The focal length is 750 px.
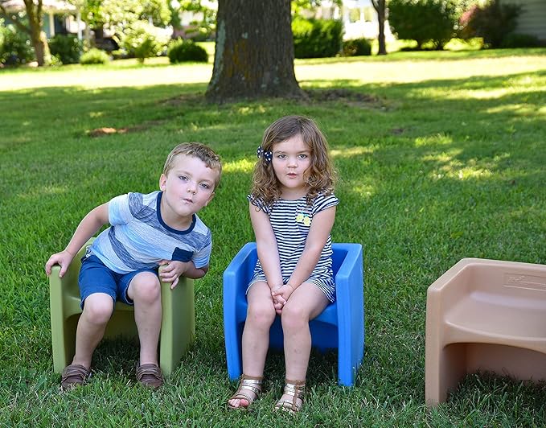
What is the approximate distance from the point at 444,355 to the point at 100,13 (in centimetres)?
2736

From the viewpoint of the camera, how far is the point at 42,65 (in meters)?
24.9

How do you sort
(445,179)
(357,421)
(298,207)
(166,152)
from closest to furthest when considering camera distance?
1. (357,421)
2. (298,207)
3. (445,179)
4. (166,152)

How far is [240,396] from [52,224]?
7.91ft

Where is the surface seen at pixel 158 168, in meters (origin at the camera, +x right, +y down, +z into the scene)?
(-0.92, -0.37, 6.03)

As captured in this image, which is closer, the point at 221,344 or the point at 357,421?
the point at 357,421

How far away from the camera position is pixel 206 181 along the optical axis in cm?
297

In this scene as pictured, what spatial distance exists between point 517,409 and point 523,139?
16.3 ft

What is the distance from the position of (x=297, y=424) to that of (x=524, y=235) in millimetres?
2456

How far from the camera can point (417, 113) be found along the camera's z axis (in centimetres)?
894

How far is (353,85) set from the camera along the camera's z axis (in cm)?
1301

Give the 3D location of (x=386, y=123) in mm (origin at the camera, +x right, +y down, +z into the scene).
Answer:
(1259, -1004, 8305)

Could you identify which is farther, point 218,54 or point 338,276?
point 218,54

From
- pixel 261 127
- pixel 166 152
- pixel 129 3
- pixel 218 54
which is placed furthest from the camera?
pixel 129 3

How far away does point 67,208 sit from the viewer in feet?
16.3

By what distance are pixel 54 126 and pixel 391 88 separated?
18.2 feet

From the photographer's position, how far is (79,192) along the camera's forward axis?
17.8 ft

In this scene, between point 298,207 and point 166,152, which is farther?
point 166,152

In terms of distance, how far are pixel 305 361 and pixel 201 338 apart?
26.2 inches

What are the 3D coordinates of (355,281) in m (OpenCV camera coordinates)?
(0.32, 0.27, 2.92)

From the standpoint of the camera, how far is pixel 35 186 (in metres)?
5.71

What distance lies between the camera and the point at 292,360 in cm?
275

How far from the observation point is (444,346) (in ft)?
8.47
